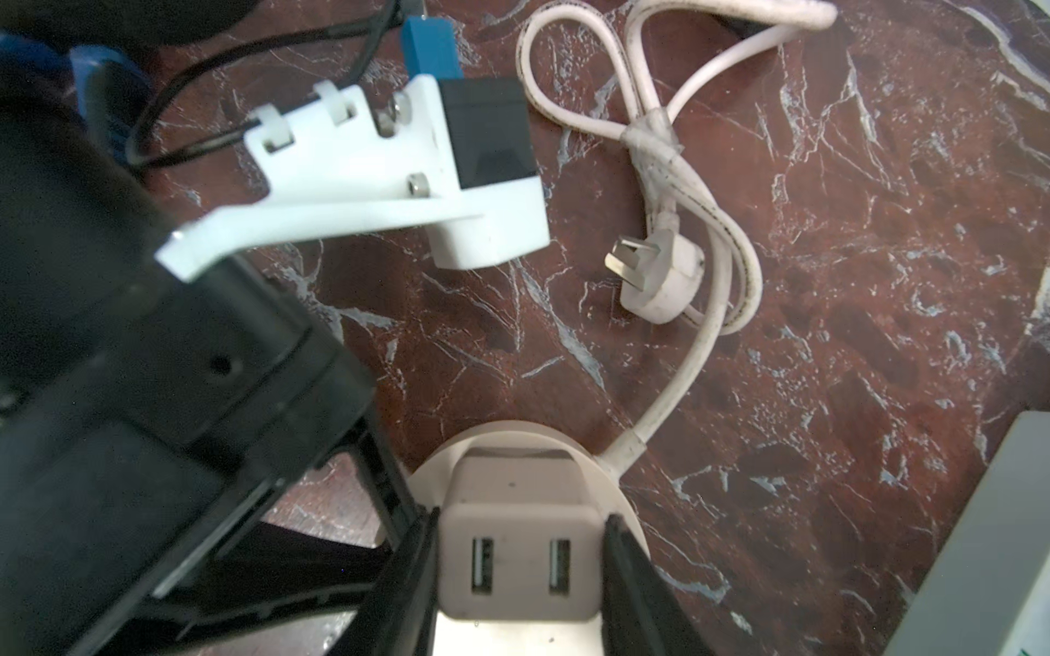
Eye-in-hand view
Prompt: Tell me the width of the plug at [658, 265] in the real world.
Response: about 4.4 centimetres

Prompt: How far does the plug at [658, 265] lie from the point of view of this shot?
Response: about 15.1 centimetres

